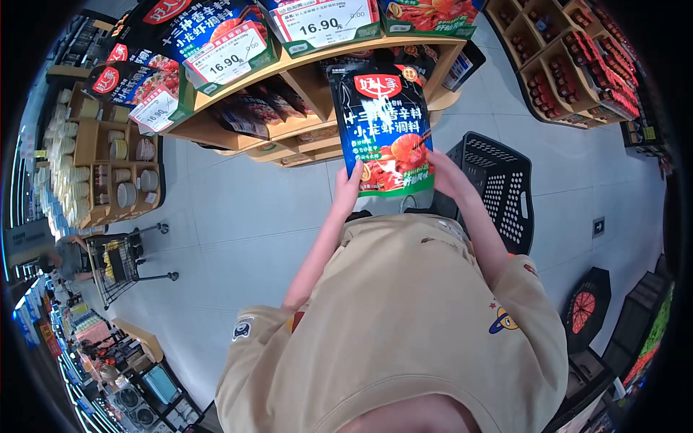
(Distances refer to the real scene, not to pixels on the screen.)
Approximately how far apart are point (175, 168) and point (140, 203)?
527mm

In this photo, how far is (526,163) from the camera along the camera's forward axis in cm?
74.6

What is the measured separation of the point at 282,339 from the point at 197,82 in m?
0.452

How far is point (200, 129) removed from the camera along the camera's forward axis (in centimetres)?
49.1

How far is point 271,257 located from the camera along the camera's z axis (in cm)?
163.1

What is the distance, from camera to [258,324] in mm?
310

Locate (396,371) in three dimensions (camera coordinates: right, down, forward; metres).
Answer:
(0.041, 0.114, 0.141)

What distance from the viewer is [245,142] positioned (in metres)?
0.729

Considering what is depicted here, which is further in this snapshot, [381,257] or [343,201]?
[343,201]

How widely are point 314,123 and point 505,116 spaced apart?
4.844 feet

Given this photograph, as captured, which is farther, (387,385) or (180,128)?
(180,128)

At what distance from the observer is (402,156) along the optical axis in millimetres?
376

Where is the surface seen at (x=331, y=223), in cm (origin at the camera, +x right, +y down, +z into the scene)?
(-2.2, -0.4, 39.3)

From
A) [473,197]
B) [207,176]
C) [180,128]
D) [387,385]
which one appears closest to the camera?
[387,385]

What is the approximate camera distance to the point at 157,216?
1.816m

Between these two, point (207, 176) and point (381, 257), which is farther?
point (207, 176)

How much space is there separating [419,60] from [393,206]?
38.19 inches

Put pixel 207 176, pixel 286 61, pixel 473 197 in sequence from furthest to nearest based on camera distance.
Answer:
pixel 207 176
pixel 473 197
pixel 286 61

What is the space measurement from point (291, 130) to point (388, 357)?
0.745 m

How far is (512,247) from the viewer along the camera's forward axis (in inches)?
31.54

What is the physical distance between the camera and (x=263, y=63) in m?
0.293

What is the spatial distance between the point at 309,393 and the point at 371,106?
0.423 metres

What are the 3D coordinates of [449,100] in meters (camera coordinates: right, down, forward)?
(0.371, -0.436, 0.619)
